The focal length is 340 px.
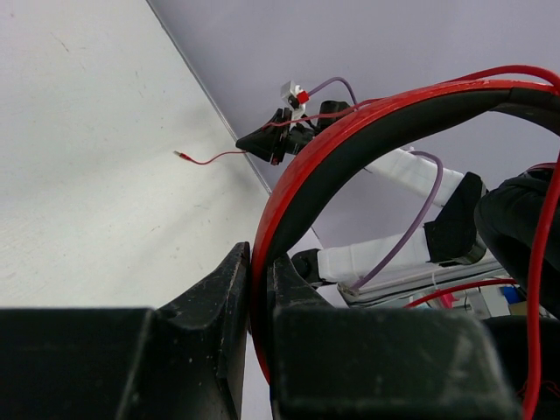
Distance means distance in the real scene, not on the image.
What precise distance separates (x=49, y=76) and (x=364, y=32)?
572 millimetres

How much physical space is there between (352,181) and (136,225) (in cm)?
52.6

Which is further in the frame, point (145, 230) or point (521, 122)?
point (521, 122)

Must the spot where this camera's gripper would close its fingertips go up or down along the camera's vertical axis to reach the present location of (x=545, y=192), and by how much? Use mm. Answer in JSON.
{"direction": "up", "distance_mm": 25}

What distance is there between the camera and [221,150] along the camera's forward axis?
76.6 cm

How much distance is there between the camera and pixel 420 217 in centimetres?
52.4

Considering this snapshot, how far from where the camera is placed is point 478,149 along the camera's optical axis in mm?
715

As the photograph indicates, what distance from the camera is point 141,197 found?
549 millimetres

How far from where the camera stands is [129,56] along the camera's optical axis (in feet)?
2.10

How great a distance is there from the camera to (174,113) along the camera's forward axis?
0.69m

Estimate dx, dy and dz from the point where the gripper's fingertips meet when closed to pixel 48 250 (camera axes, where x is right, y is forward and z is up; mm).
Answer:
(-269, 265, -29)

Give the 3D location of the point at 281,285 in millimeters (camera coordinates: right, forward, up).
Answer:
(2, 94, -20)

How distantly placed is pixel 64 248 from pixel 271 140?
16.14 inches

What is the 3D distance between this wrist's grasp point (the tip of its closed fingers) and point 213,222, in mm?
524

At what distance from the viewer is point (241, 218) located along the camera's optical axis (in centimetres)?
73.6

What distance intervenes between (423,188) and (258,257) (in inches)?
19.32

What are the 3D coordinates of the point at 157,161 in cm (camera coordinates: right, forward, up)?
(-20.4, 60.6, 9.1)

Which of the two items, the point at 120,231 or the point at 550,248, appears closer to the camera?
the point at 550,248

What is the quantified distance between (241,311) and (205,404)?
33 millimetres

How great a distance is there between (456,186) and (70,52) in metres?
0.63

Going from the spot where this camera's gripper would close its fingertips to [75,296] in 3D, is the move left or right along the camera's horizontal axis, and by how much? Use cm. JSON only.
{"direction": "left", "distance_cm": 23.9}

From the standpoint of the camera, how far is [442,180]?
0.52m

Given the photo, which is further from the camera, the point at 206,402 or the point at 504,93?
the point at 504,93

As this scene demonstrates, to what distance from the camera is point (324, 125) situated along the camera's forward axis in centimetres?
68.5

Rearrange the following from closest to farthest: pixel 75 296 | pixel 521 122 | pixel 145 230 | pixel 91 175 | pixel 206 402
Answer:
1. pixel 206 402
2. pixel 75 296
3. pixel 91 175
4. pixel 145 230
5. pixel 521 122

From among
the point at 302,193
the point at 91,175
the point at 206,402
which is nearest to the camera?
the point at 206,402

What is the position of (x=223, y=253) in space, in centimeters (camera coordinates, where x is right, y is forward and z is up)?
(-9.5, 65.3, -7.6)
